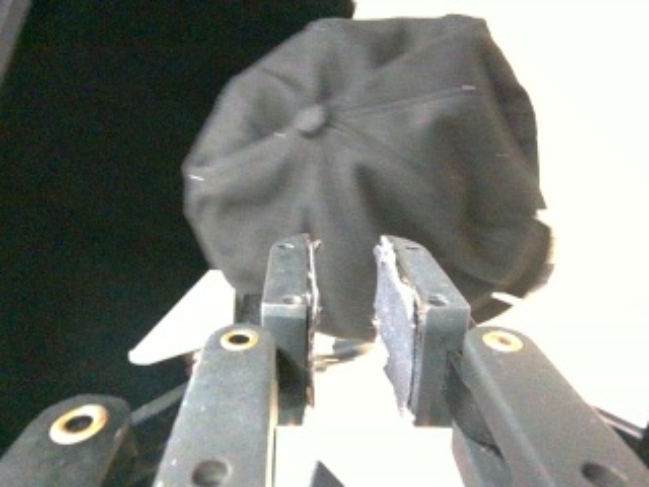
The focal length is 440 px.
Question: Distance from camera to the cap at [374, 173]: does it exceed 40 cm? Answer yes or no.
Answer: No.

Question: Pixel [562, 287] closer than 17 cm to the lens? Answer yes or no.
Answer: No.

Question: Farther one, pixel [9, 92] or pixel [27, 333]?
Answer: Pixel [27, 333] is the more distant one.

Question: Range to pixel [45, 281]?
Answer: Depth: 108.3 cm.

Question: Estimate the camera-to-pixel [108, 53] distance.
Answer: Around 102.7 cm.

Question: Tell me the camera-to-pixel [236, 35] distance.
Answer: Depth: 117.3 cm.

